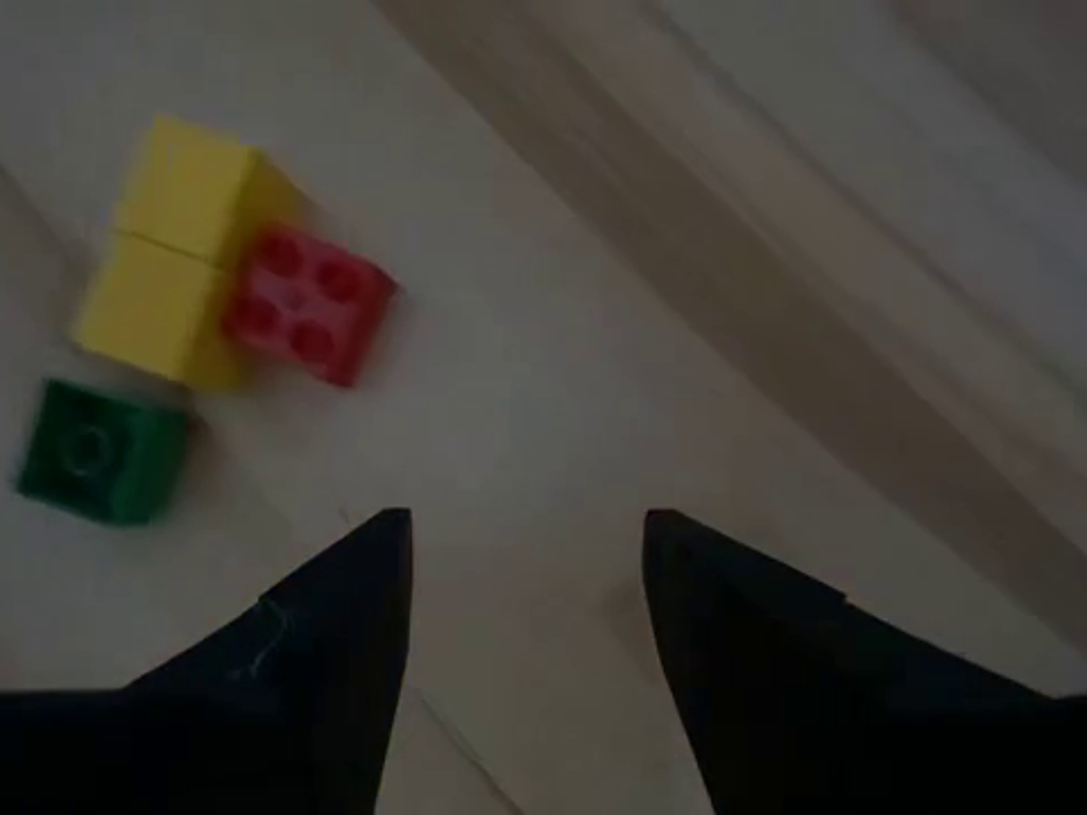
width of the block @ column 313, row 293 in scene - 1.4 in
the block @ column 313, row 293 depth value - 7.1 in
